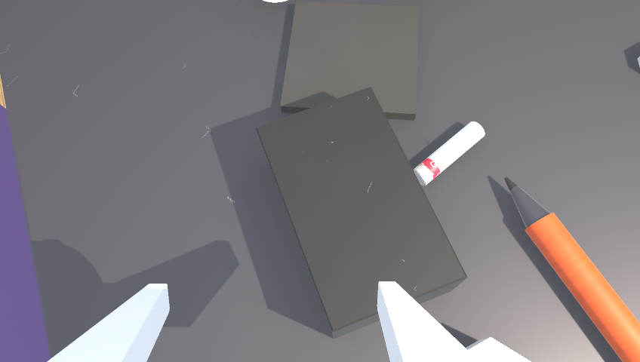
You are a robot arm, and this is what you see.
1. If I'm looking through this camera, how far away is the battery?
24 cm.
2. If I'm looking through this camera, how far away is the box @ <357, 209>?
21 cm.
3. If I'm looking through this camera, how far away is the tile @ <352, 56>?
28 cm.
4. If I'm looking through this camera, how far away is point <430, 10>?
29 cm.
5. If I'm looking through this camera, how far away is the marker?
21 cm.
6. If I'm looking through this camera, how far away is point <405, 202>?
21 cm.
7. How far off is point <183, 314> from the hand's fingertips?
10 cm.
